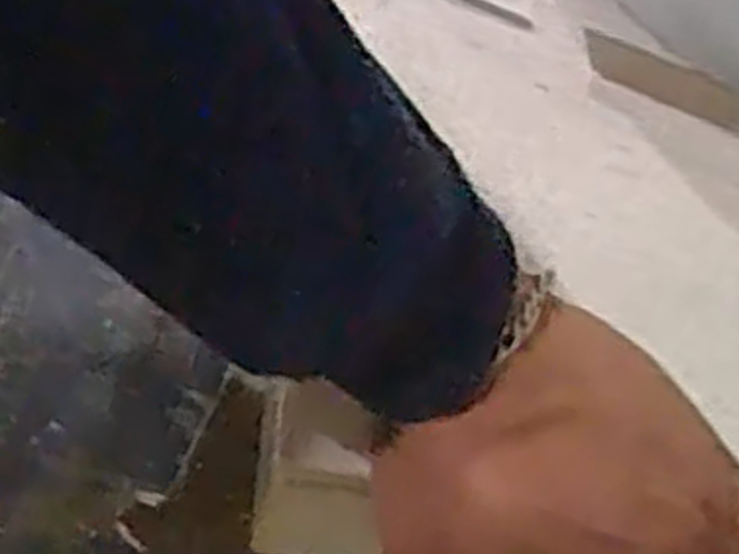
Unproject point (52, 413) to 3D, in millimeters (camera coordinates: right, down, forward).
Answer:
(-204, 88, 768)

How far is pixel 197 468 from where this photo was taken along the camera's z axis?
0.763 m

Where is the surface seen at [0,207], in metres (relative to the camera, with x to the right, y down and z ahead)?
(-0.249, -0.047, 0.801)

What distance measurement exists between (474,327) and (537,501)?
1.87 inches

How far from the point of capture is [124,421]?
30.36 inches

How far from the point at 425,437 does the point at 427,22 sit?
166 mm

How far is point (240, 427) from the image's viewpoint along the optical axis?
77.2cm

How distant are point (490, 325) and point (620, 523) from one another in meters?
0.060

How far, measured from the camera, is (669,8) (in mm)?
434

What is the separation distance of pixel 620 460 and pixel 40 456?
50.8 centimetres

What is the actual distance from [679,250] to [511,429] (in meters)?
0.111

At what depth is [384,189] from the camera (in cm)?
29.3

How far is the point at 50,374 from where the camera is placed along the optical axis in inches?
30.56

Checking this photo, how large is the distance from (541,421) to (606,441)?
0.018 meters

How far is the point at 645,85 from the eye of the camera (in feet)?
1.432

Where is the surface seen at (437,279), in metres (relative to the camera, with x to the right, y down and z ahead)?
(0.017, 0.001, 0.314)

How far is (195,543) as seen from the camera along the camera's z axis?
747 millimetres

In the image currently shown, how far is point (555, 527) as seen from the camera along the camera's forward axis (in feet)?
1.065
